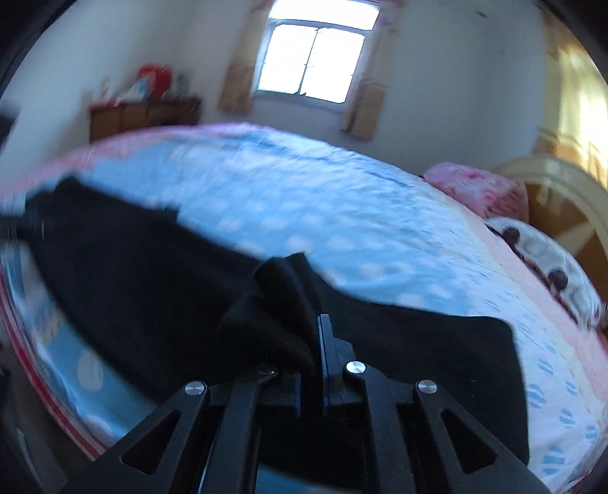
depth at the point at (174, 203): 27.8 centimetres.
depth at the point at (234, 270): 18.8 centimetres.
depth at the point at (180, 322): 13.8 centimetres.
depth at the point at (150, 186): 30.9 centimetres.
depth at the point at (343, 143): 205.4 centimetres.
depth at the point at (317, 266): 23.2 centimetres.
